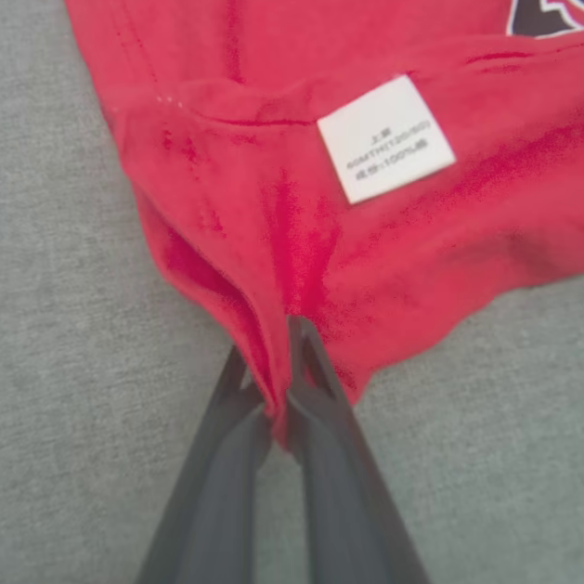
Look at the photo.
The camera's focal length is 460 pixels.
Tell me how wide the white tag near (387,137) is.
1.2 inches.
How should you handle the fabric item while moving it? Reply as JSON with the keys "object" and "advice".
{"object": "red garment", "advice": "Keep a firm pinch on the cloth and lift it slowly so it doesn't slip or snag."}
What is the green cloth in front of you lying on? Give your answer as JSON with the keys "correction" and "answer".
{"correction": "The cloth is red, not green.", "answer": "It is lying on a grey surface."}
How far into the scene is the white tag near (387,137), counting from the camera?
4.8 inches.
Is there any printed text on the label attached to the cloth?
Yes, there is.
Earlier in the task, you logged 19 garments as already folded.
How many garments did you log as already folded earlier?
19 garments
